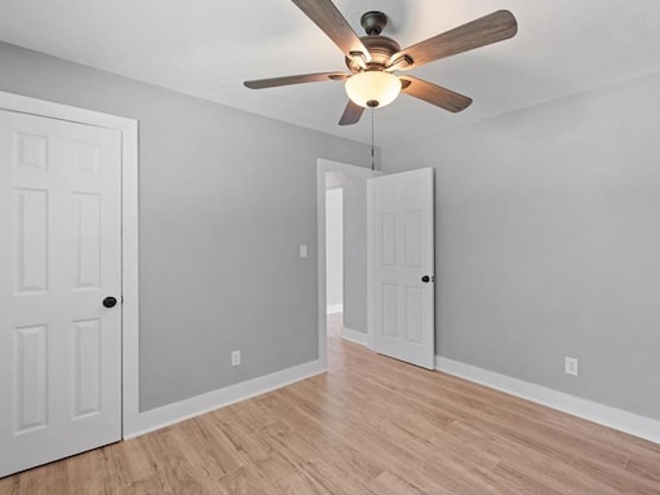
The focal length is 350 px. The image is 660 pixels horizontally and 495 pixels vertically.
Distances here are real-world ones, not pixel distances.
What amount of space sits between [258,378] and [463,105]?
8.45 feet

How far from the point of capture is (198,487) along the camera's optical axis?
1944 millimetres

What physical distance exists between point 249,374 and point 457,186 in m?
2.51

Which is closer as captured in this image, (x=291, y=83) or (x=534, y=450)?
(x=291, y=83)

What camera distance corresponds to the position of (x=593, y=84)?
7.66 feet

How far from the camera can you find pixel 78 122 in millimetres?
2225

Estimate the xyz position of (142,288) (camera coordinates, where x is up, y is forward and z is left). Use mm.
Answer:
(-277, 2487, 1260)

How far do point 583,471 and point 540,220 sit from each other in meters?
1.70

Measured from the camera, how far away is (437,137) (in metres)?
3.43

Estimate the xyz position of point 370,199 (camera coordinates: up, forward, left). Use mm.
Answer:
(544, 3942, -466)

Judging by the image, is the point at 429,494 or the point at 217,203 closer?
the point at 429,494

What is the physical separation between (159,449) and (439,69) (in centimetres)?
296

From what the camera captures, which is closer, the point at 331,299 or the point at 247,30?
the point at 247,30

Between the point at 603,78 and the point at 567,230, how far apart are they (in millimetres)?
1068

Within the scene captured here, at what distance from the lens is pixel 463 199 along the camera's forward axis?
3244 mm

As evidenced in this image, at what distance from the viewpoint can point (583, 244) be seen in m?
2.49

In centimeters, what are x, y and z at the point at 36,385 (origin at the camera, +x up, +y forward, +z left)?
(-79, 214, 166)

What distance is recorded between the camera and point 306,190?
3325mm

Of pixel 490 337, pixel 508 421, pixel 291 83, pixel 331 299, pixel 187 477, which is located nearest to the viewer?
pixel 291 83

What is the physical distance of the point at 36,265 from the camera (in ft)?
6.98

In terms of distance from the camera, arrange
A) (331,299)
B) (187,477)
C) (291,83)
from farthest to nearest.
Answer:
(331,299)
(187,477)
(291,83)

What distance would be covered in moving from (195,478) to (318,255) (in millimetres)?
1946

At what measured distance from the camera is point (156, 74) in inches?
92.9
